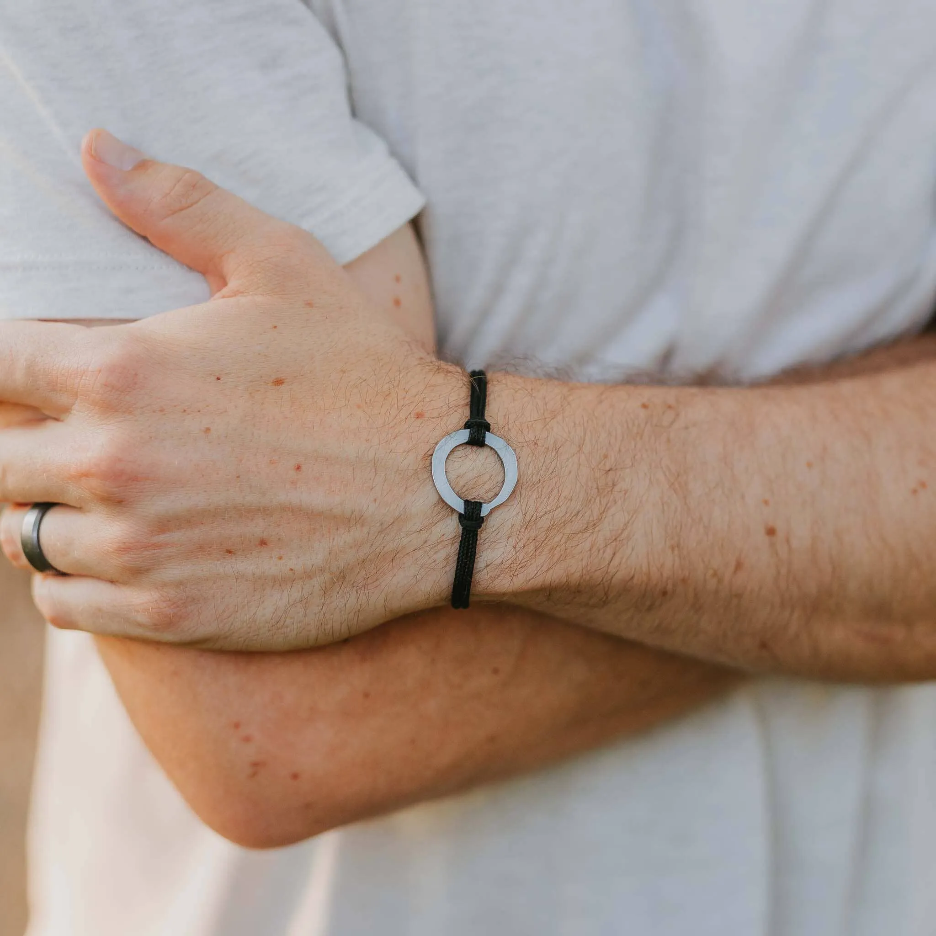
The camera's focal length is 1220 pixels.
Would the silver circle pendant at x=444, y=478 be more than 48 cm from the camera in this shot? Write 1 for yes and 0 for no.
0
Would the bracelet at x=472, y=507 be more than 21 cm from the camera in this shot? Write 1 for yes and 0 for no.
1
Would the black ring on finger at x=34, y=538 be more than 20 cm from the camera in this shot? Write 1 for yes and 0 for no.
1
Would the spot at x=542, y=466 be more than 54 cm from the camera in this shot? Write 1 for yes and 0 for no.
0
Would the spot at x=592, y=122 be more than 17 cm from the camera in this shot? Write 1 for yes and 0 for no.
1
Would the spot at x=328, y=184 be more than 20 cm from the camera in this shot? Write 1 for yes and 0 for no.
1
